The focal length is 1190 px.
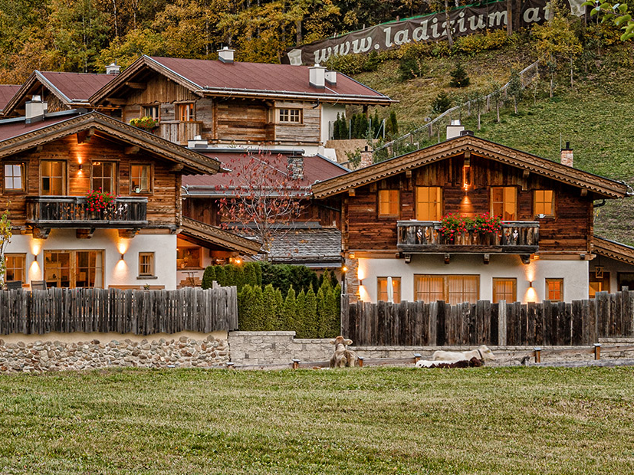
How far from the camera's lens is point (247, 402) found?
2158 cm

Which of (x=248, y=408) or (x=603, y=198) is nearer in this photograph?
(x=248, y=408)

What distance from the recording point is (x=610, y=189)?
38105 millimetres

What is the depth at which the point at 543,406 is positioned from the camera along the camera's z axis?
21.6 m

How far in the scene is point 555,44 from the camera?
71681 millimetres

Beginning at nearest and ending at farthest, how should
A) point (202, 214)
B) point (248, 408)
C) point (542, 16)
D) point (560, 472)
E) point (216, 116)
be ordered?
point (560, 472) → point (248, 408) → point (202, 214) → point (216, 116) → point (542, 16)

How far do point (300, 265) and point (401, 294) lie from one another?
13.7 feet

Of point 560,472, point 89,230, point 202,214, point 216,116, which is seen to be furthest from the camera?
point 216,116

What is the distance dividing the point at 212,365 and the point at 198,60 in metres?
33.0

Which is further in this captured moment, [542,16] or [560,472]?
[542,16]

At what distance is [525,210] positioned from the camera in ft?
127

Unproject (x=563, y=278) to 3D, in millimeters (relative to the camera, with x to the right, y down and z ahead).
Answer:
(7830, 1301, 39285)

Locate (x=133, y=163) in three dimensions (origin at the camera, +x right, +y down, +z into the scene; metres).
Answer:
(-5.71, -2.30, 36.60)

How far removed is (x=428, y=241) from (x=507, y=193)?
325cm

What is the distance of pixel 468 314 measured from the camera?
32305mm

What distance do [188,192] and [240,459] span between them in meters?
28.8

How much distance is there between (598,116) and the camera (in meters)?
64.4

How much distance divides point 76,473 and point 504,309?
2049 centimetres

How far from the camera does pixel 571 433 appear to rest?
60.7 feet

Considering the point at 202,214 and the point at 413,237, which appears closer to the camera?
the point at 413,237

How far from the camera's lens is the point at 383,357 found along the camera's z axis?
104ft

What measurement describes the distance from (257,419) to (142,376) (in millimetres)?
8090

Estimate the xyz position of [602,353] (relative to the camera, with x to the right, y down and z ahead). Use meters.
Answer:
(7.30, 2.99, 31.86)
